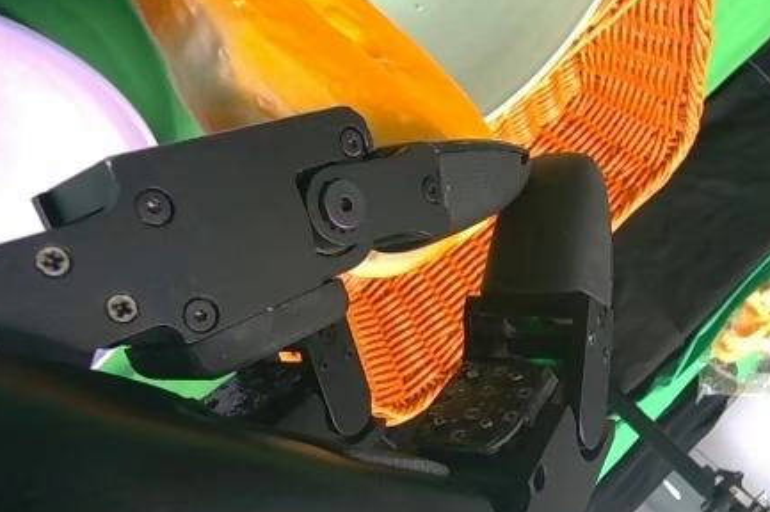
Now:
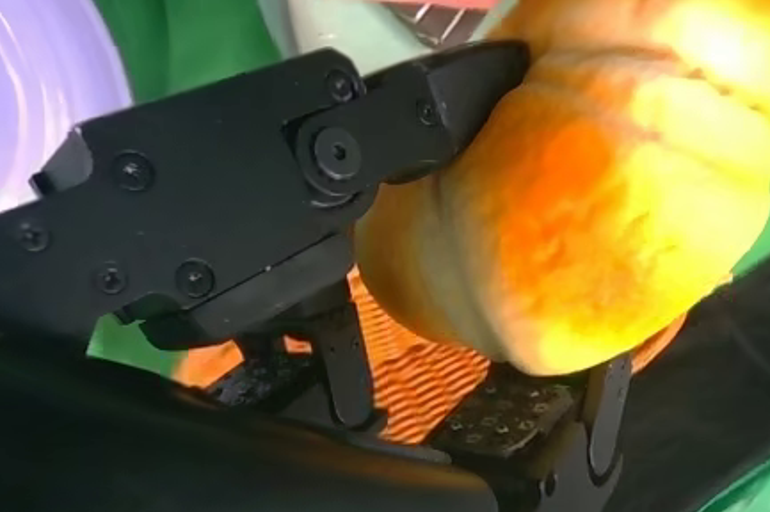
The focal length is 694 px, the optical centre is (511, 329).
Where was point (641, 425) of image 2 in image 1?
[687, 202]
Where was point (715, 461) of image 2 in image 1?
[764, 224]
